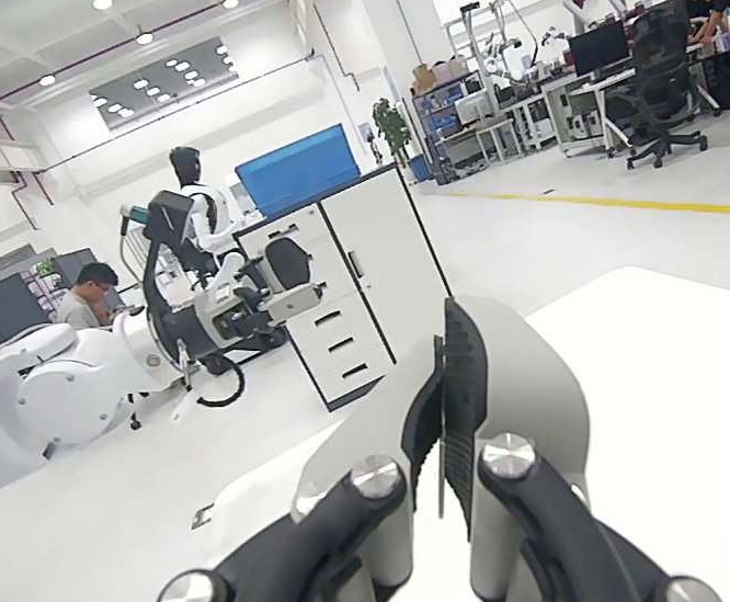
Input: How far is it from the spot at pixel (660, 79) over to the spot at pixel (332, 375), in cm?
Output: ~338.6 centimeters.
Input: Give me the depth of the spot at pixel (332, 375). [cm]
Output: ~254.3 centimeters.
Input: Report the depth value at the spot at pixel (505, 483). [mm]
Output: ~77 millimeters.
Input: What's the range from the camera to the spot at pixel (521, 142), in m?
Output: ~5.850 meters.
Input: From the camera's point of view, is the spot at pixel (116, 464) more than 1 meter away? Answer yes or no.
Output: Yes.
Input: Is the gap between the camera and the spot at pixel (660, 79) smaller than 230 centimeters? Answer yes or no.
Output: No.
